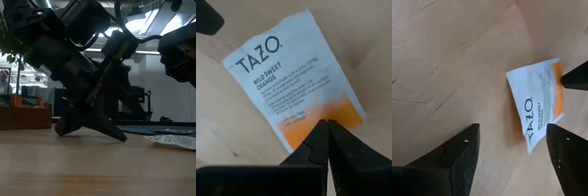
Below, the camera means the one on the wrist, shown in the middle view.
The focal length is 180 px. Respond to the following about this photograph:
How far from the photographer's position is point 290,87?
114mm

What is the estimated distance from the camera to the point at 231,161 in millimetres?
158

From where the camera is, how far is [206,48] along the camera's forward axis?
0.448ft

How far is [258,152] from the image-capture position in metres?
0.145

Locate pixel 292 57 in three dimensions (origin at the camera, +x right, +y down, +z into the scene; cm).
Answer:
(-0.1, -2.4, 10.9)

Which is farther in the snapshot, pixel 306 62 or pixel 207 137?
pixel 207 137

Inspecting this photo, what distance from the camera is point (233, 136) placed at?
149 millimetres

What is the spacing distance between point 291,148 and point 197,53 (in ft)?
0.327

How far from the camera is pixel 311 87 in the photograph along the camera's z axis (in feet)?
0.358

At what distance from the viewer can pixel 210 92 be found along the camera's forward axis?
146 mm

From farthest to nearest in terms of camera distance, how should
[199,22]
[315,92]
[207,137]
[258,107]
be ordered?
[207,137]
[258,107]
[315,92]
[199,22]

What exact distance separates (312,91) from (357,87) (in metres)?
0.028

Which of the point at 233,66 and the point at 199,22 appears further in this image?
the point at 233,66

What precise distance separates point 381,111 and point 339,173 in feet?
0.160

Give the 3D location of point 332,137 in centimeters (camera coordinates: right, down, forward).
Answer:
(1.8, 1.8, 8.1)

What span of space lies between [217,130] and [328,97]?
0.099m

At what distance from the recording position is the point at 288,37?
0.356 feet

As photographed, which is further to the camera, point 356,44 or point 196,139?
point 196,139

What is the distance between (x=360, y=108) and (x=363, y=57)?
0.031 m

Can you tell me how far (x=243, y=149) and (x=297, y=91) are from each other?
0.238ft

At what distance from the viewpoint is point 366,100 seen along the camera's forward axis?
105 mm

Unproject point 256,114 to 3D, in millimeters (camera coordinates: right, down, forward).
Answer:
(-27, 12, 136)

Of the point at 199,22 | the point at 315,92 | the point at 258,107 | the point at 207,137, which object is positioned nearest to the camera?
the point at 199,22
